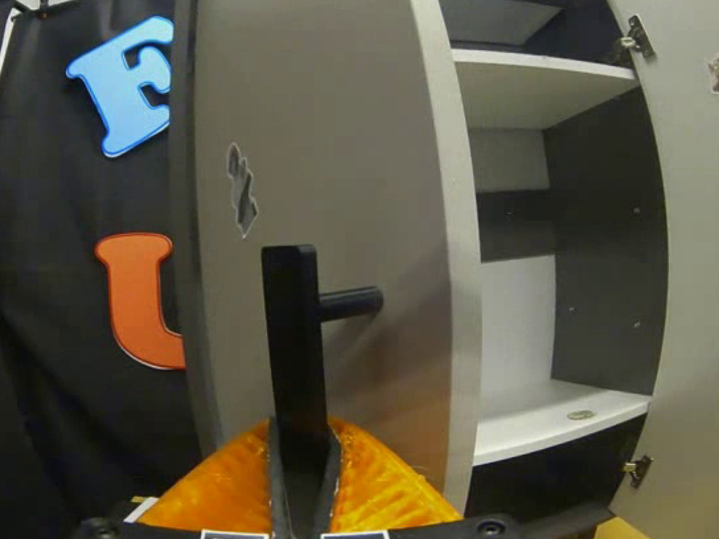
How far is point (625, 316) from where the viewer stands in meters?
0.457

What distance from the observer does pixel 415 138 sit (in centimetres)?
12.1

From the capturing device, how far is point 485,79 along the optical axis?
367mm

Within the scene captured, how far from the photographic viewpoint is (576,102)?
17.38 inches

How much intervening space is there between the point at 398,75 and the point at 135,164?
2.357 feet

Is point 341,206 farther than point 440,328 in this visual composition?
Yes

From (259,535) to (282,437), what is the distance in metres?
0.057

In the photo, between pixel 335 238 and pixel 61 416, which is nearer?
pixel 335 238

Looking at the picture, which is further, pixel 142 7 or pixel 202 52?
pixel 142 7

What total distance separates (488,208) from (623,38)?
13.50 inches

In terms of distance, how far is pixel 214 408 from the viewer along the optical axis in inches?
11.27

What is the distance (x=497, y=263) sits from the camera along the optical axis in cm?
61.7

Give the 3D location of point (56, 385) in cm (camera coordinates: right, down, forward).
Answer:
(-53.4, 25.3, 59.3)

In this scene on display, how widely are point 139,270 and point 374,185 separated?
0.644m

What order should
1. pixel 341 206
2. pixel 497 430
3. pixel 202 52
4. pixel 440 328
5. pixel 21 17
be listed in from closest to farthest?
1. pixel 440 328
2. pixel 341 206
3. pixel 202 52
4. pixel 497 430
5. pixel 21 17

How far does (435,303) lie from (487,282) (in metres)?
0.524

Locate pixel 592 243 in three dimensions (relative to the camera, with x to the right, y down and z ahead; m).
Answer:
(0.326, -0.034, 0.524)

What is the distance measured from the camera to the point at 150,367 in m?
0.655

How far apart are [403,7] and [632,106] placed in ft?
1.366

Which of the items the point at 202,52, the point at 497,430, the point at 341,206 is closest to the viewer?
the point at 341,206

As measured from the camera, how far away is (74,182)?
25.09 inches

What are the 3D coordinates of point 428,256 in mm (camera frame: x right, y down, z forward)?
(21, -4, 124)

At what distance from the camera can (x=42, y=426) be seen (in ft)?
1.900
